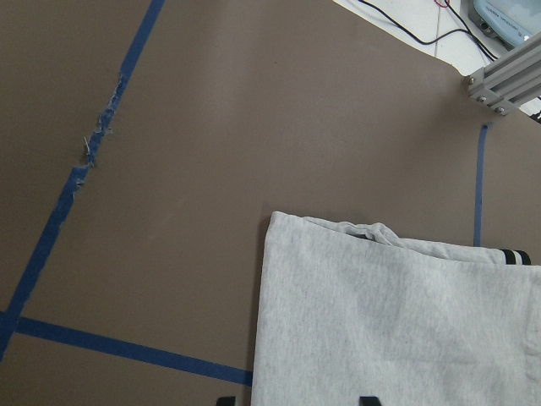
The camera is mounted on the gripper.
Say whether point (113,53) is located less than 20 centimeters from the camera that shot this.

No

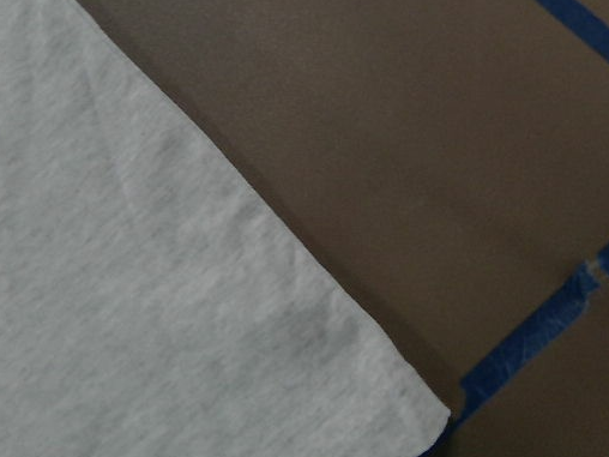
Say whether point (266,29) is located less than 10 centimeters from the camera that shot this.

No

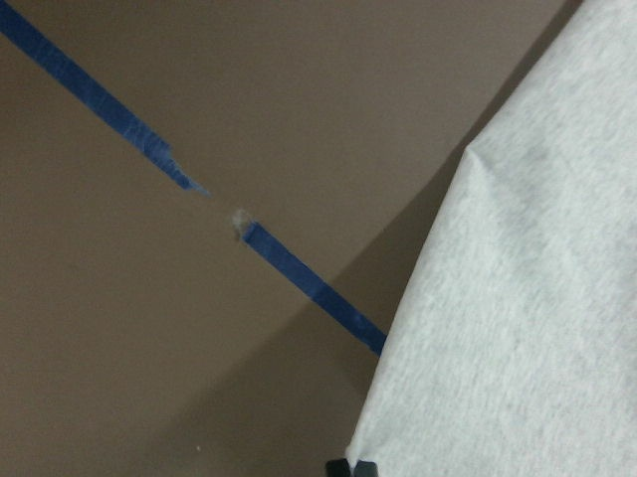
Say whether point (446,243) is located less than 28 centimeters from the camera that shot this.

Yes

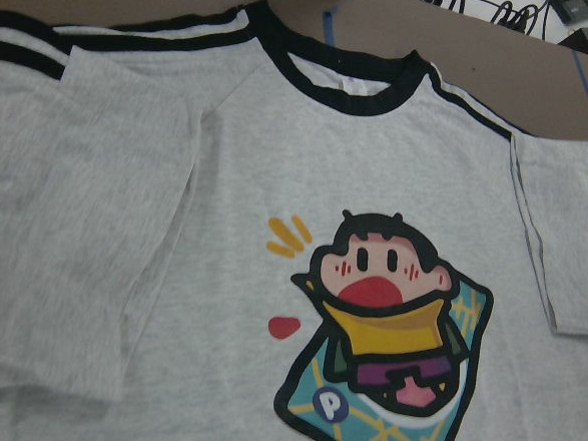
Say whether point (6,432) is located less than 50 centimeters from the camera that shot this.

Yes

